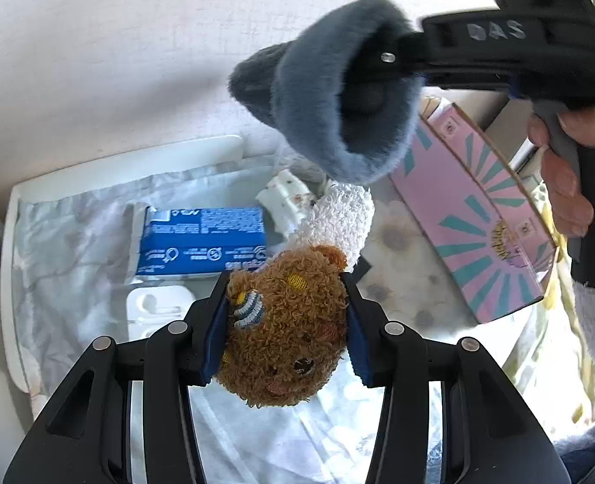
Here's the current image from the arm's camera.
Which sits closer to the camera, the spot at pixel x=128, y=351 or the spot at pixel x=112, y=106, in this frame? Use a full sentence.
Measured from the camera, the closer of the spot at pixel x=128, y=351 and the spot at pixel x=112, y=106 is the spot at pixel x=128, y=351.
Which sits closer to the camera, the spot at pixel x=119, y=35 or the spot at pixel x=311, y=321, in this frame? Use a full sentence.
Measured from the camera, the closer of the spot at pixel x=119, y=35 and the spot at pixel x=311, y=321 is the spot at pixel x=311, y=321.
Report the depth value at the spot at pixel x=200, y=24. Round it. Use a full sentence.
Seen from the camera, the spot at pixel x=200, y=24 lies at a depth of 15 centimeters.
